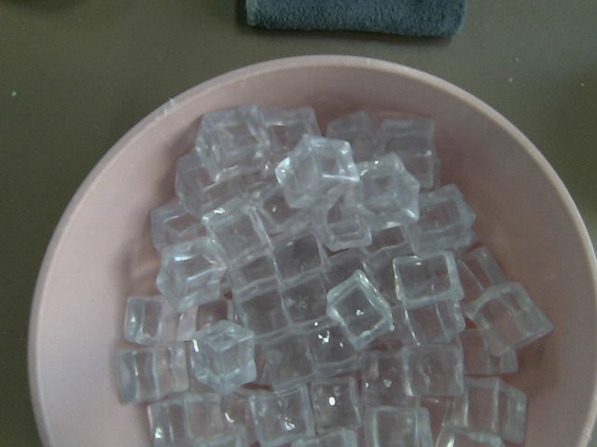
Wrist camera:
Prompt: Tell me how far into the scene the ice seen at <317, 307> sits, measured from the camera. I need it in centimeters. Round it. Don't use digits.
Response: nineteen centimetres

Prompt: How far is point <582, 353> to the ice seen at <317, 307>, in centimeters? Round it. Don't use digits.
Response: ten centimetres

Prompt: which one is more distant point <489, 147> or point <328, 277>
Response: point <328, 277>

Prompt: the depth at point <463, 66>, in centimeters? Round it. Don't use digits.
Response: twenty-five centimetres

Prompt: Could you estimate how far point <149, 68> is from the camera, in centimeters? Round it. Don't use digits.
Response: twenty-four centimetres

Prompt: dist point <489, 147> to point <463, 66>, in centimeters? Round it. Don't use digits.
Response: twelve centimetres

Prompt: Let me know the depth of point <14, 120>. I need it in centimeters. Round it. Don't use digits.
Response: twenty-three centimetres

